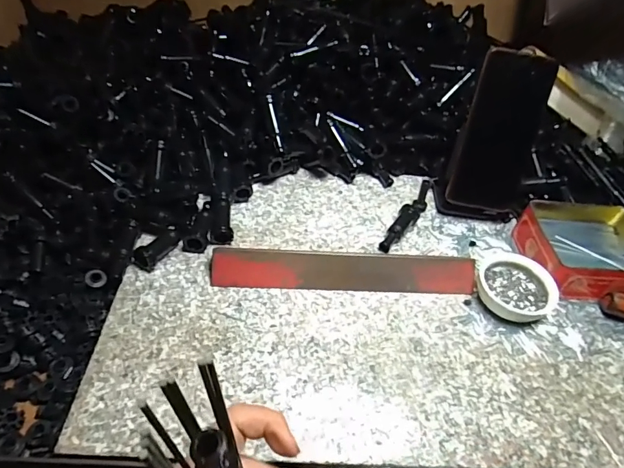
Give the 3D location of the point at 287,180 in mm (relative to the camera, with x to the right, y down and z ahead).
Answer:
(-31, -67, 537)

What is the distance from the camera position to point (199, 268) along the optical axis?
0.42 metres

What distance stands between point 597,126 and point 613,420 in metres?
0.42

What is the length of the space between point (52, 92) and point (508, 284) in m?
0.54

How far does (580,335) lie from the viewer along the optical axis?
414 mm

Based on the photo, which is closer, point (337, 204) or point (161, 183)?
point (161, 183)

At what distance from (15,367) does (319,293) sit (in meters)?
0.26

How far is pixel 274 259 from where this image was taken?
1.352ft

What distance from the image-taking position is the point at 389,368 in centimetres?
36.9

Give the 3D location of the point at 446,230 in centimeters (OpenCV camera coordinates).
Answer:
(15.8, -0.4, 50.1)

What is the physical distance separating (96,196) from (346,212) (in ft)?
0.90

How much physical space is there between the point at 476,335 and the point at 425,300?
0.185 feet

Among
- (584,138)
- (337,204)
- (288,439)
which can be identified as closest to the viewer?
(288,439)

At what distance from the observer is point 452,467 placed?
1.045 feet

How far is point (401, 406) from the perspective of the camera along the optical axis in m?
0.34

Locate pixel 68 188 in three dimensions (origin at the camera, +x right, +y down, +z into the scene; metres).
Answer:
(-0.254, -0.047, 0.446)

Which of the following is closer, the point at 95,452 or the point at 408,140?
the point at 95,452

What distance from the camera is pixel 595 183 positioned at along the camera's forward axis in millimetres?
499

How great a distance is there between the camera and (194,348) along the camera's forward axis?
36.4 cm

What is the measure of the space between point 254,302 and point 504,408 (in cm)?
23.3

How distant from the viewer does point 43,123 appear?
0.46m

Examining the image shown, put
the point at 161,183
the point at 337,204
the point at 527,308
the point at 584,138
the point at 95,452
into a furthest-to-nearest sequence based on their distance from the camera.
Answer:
the point at 584,138
the point at 337,204
the point at 161,183
the point at 527,308
the point at 95,452

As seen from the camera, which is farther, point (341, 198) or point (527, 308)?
point (341, 198)
